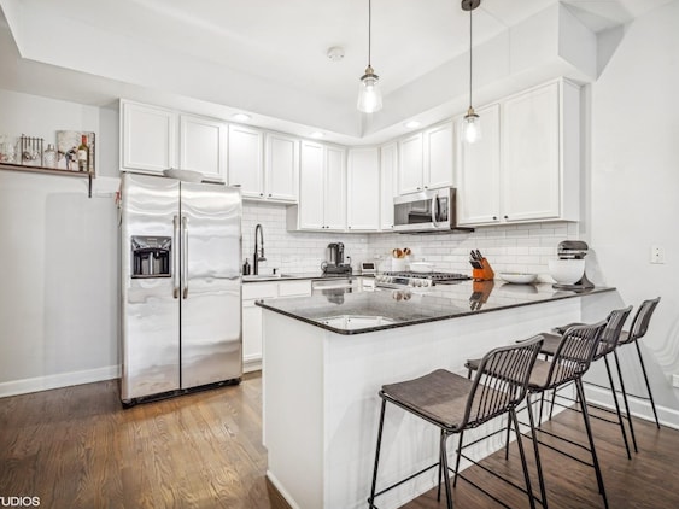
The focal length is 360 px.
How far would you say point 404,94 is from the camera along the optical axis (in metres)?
3.82

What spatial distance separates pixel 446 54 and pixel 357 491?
338cm

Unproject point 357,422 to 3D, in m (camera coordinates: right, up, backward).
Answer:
(0.07, -0.72, -1.55)

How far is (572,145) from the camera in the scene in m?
2.94

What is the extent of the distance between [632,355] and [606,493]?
1.36m

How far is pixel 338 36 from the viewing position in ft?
9.67

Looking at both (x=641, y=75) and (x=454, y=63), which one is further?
(x=454, y=63)

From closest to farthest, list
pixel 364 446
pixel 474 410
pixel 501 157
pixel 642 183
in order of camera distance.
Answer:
pixel 474 410 < pixel 364 446 < pixel 642 183 < pixel 501 157

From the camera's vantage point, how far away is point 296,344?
163 centimetres

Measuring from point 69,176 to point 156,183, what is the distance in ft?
3.33

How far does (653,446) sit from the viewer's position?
89.5 inches

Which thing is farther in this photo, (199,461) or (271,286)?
(271,286)

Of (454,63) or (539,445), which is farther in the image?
(454,63)

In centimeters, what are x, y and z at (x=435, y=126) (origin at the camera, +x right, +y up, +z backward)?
(101, 135, -384)

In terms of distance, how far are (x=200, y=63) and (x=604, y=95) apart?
11.0ft

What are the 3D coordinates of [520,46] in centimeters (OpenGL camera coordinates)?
(137, 158, -280)

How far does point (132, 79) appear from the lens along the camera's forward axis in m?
2.83

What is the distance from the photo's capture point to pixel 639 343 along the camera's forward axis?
272 centimetres

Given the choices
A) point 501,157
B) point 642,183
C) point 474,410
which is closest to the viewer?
point 474,410

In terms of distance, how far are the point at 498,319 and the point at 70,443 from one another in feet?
8.91

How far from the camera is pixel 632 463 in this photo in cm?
208

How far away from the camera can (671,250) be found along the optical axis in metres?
2.57

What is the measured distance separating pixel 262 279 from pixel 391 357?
216cm
